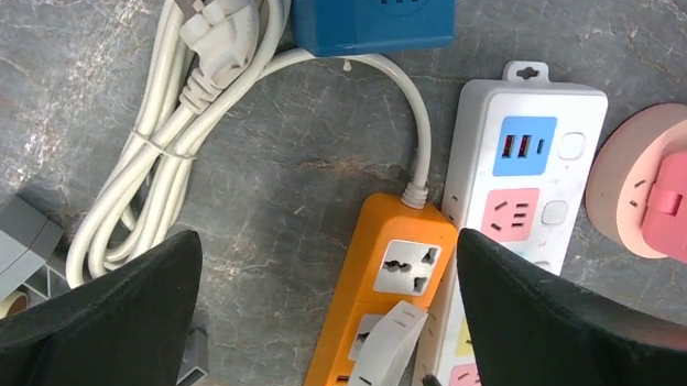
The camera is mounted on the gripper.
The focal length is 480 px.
Horizontal position check: is the orange socket block @ 392,274 right or left of the white power strip @ 529,120 in the image?
left
Moving forward 3 cm, would the gripper's fingertips go farther than the orange socket block @ 392,274? (yes/no)
no
If the robot picked up the orange socket block @ 392,274, which way would it have to carry it in the image to reach the white power strip @ 529,120, down or up?
up
